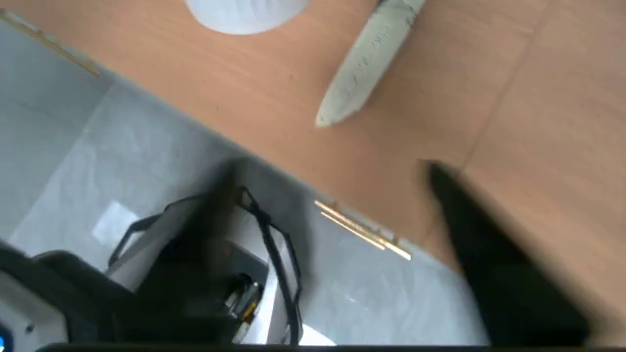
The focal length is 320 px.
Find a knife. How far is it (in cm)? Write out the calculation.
Position in the image: (372, 61)
Edge pixels: (350, 50), (385, 71)
Size in the image = √((385 - 350)² + (71 - 50)²) = 41 px
Real size ≈ 4.3 cm
Distance from the camera = focal length × real size / size in the image = 320 × 4.3 / 41 = 33.6 cm
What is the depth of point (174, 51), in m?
0.341
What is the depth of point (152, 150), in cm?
116.7
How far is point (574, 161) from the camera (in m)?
0.295
